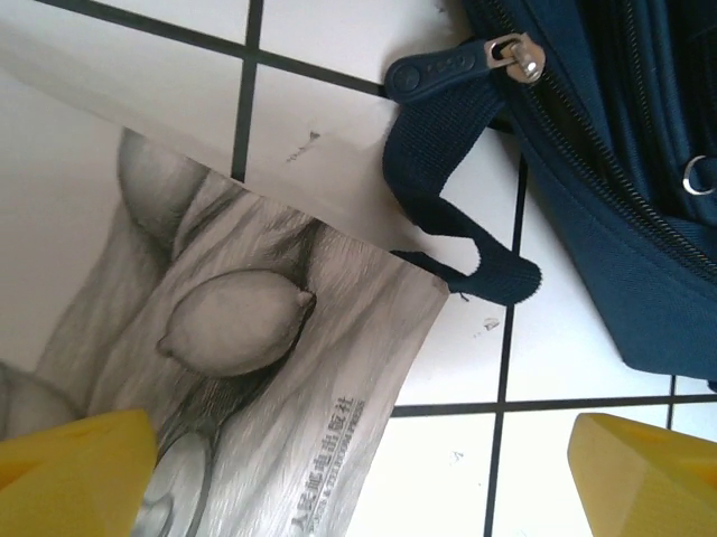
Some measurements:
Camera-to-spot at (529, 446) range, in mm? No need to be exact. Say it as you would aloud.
One hundred sixty-five millimetres
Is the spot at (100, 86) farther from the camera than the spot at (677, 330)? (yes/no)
No
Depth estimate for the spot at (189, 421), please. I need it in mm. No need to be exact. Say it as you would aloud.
One hundred nine millimetres
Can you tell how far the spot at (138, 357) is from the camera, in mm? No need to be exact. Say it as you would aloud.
One hundred seven millimetres
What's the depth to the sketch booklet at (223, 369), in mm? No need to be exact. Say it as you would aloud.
One hundred ten millimetres
